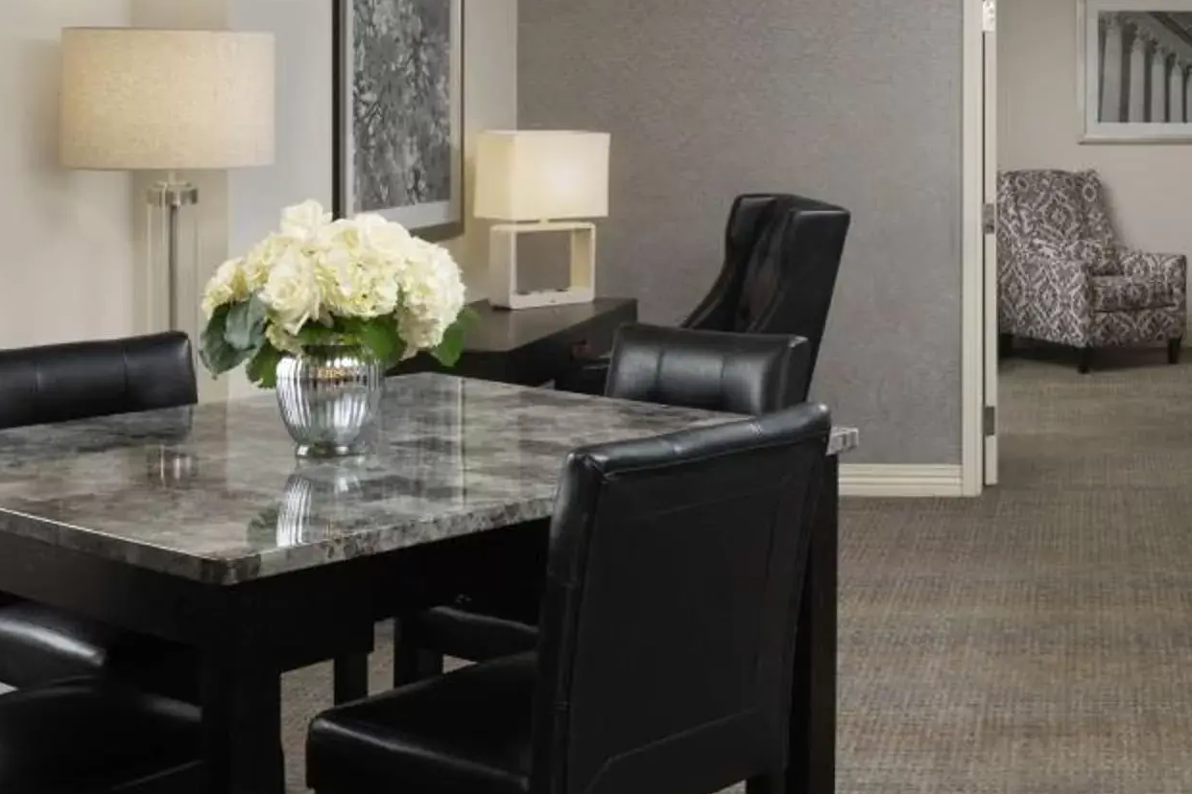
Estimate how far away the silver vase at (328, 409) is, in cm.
309.2
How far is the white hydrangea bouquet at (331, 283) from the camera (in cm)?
308.0
